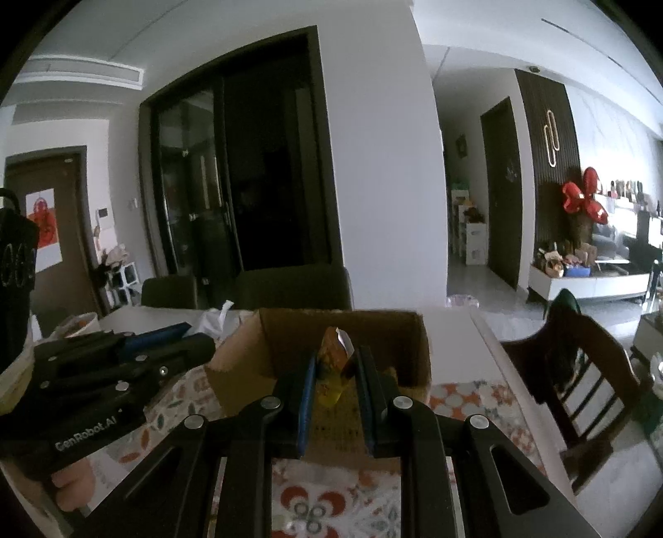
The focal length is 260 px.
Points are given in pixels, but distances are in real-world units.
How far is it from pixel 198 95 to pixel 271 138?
2.517ft

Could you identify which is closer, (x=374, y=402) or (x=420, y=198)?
(x=374, y=402)

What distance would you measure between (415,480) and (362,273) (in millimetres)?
1411

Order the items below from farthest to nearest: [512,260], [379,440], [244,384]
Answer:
[512,260], [244,384], [379,440]

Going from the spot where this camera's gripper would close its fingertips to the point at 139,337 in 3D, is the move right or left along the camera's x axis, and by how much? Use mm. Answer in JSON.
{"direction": "left", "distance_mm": 124}

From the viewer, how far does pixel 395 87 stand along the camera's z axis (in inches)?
40.98

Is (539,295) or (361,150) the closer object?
(361,150)

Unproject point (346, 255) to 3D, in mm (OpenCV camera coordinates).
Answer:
(61, -162, 1422)

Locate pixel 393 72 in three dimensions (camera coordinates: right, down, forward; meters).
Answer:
(0.316, -1.155, 1.001)

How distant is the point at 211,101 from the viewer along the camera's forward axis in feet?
4.265

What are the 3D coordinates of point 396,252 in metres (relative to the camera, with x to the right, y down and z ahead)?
(0.334, -0.180, 1.372)

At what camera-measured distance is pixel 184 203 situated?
1.612 metres

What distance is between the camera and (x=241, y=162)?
1.464 m

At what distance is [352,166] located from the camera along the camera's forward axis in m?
1.243

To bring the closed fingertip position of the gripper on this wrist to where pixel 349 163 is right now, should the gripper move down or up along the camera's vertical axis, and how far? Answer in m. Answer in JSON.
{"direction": "up", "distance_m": 0.678}

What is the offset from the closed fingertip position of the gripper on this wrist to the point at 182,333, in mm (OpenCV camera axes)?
(-103, -4, 17)

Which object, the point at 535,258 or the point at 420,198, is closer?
the point at 420,198

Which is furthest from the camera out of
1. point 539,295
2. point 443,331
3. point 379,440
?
point 539,295

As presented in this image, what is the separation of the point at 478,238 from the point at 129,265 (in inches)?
156.38

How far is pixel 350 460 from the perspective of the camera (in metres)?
0.242

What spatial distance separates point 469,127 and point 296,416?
4161 millimetres

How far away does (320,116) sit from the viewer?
3.817 ft

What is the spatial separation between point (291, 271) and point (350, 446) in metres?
0.584

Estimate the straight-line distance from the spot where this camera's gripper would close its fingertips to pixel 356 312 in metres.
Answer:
0.207

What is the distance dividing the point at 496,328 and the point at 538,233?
3.372 ft

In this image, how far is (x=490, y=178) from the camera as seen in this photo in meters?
2.675

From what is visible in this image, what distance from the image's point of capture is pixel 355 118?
1143mm
